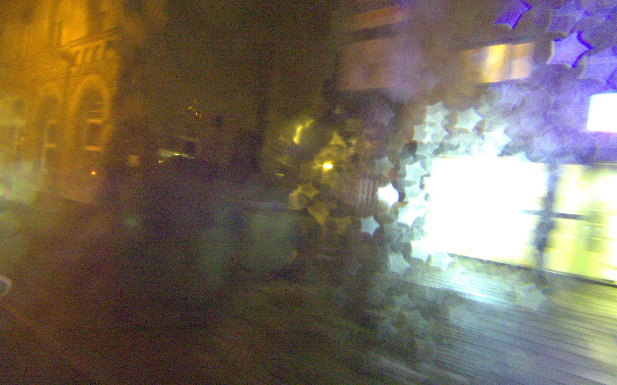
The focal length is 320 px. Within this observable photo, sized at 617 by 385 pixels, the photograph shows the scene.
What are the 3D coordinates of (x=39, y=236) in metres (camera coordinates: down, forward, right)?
(0.69, 6.42, -5.47)

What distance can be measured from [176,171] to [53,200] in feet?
18.0

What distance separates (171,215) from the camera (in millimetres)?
3068

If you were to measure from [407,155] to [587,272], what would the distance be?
17.6 feet

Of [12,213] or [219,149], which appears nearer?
[12,213]

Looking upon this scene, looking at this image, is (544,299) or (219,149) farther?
(219,149)

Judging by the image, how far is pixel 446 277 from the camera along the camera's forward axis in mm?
6540

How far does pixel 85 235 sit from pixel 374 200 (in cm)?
637

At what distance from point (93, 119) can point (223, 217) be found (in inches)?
416

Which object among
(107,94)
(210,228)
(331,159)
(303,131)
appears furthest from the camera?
(331,159)

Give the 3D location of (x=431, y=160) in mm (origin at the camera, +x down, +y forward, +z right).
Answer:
(-1197, 9652, 3688)

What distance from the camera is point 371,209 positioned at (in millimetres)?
3824

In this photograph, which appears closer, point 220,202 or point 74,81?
point 220,202

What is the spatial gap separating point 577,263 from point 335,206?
1026 cm

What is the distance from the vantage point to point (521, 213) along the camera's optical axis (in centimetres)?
840

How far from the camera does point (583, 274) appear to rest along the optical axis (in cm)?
795

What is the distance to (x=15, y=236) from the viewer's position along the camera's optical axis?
20.3 ft

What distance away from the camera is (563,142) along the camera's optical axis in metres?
8.06

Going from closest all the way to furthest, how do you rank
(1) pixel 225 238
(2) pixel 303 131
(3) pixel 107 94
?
(1) pixel 225 238
(3) pixel 107 94
(2) pixel 303 131

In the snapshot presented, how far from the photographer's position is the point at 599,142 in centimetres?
770

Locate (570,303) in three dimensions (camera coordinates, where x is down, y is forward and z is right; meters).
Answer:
(1.74, 5.63, 4.62)

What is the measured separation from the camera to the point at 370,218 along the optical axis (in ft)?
12.4

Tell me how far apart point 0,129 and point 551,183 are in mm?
22311
